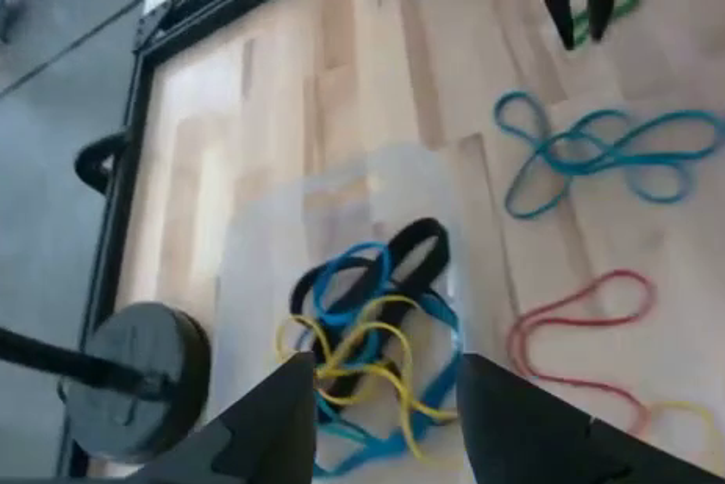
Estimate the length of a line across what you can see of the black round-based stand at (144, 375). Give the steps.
Actual size ≈ 11.5 cm
Opposite edges: (109, 457), (173, 311)
Apparent size = √((173 - 109)² + (457 - 311)²) = 159 px
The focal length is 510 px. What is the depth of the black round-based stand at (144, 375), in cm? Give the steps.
Distance from the camera = focal length · actual size / apparent size = 510 · 11.5 / 159 = 36.9 cm
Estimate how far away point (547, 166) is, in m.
0.316
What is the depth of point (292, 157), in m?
0.436
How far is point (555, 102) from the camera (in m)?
0.329
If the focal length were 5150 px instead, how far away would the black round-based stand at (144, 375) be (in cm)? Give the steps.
Distance from the camera = focal length · actual size / apparent size = 5150 · 11.5 / 159 = 372.5 cm
